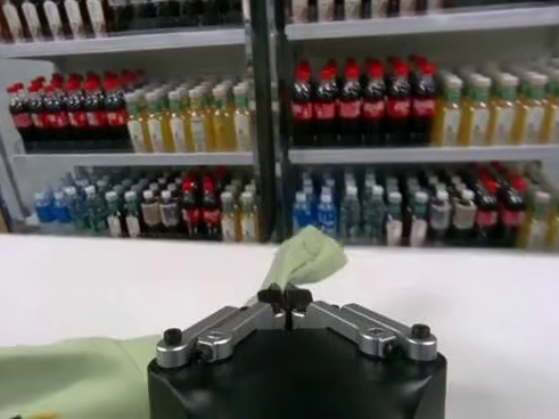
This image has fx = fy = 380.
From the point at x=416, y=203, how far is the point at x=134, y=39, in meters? Roughly 0.986 meters.
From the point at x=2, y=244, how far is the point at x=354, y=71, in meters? Roughly 0.971 meters.
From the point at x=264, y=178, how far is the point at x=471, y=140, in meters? Roughly 0.619 meters.
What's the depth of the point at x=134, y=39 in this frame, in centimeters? I'd estimate 110.0 centimeters.
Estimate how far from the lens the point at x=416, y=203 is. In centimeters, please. Depth: 118.9 centimeters.
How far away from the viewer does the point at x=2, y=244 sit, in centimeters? Estimated at 54.3 centimeters.
